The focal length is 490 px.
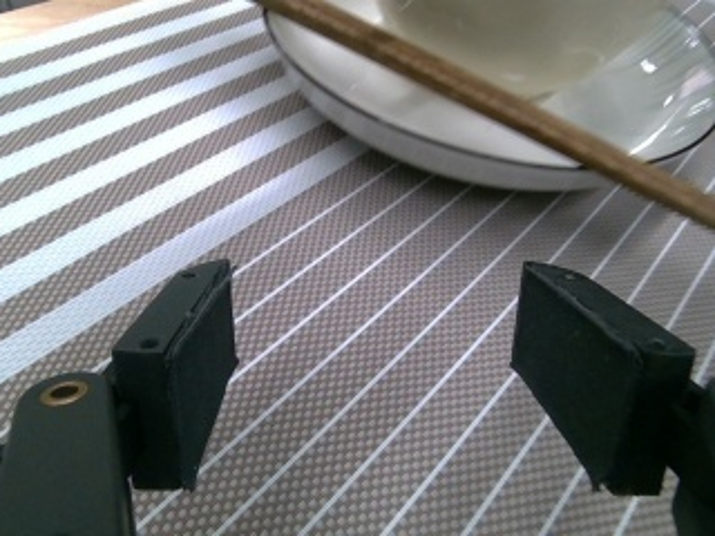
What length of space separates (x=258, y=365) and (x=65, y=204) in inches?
3.32

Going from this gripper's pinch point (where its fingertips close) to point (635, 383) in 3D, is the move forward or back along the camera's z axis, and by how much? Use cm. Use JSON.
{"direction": "back", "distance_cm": 5.3}

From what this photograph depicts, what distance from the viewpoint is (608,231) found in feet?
0.57

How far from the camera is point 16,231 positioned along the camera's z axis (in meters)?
0.14

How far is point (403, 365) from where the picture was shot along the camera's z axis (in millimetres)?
132

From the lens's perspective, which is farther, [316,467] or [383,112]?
[383,112]

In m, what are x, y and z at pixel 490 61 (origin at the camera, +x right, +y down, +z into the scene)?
(0.046, -0.071, 0.170)

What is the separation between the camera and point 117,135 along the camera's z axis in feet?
0.56

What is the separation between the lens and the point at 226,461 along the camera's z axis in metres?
0.11

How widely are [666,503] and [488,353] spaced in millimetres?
52

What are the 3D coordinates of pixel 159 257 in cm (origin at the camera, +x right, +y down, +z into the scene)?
(-5.9, -0.3, 14.2)

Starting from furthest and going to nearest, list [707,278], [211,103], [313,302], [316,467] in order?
[211,103] > [707,278] > [313,302] > [316,467]

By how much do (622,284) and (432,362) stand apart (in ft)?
0.24

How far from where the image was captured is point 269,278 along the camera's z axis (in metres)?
0.14

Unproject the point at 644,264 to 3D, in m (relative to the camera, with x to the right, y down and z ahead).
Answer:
(0.096, -0.001, 0.167)

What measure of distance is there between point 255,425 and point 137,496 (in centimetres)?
2.9

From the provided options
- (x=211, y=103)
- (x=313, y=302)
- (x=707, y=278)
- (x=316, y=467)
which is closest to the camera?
(x=316, y=467)

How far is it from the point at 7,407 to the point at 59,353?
1.6 centimetres

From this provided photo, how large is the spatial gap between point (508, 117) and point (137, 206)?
0.388ft

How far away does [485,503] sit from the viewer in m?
0.11

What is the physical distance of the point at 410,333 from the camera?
0.14m

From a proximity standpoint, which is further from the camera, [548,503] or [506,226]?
[506,226]

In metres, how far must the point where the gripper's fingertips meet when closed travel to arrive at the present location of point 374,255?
0.04

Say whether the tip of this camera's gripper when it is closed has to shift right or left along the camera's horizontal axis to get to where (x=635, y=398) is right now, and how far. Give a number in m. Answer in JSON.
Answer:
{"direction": "right", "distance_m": 0.031}

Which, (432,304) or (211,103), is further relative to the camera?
(211,103)

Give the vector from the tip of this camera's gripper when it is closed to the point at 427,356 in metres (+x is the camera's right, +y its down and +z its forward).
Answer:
(0.016, 0.017, 0.021)

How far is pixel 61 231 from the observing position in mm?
143
